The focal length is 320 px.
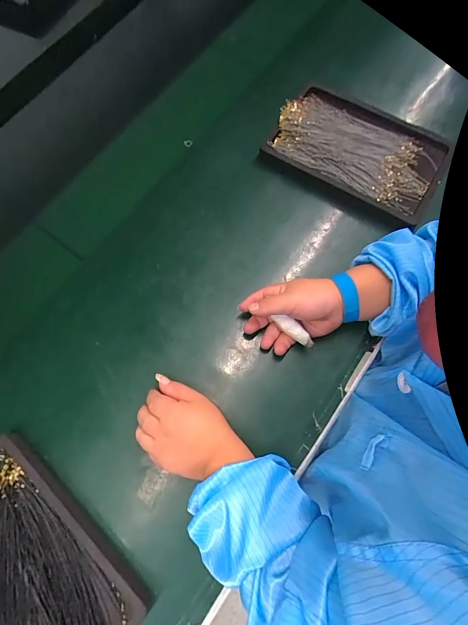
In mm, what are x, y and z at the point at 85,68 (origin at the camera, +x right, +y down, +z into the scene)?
(-251, -411, 548)

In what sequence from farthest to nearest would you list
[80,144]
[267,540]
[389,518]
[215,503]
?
[80,144] → [215,503] → [267,540] → [389,518]

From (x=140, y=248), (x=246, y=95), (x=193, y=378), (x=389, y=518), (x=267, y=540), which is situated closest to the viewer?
(x=389, y=518)

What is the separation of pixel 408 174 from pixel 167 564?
0.563m

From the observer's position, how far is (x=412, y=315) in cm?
35.2

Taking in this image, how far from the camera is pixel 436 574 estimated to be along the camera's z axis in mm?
165

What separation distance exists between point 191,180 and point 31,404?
38.0 centimetres

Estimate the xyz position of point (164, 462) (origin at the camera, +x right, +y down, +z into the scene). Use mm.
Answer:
(-74, 159, 345)

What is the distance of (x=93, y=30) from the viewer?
1.930ft

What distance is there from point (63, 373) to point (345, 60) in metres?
0.627

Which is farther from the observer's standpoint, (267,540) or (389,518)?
(267,540)

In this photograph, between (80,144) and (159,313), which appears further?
(80,144)

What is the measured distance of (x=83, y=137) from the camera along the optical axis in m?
0.644

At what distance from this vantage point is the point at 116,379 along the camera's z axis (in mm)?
407

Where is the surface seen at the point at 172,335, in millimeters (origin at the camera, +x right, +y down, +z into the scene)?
(-81, 30, 426)

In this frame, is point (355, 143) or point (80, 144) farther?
point (80, 144)

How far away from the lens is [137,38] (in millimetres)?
639

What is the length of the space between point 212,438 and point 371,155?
1.375 feet

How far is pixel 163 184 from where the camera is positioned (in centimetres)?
48.7

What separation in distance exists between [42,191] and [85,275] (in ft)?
1.269

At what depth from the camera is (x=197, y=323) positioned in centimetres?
43.1

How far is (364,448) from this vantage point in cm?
25.8

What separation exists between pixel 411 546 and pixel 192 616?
282 millimetres
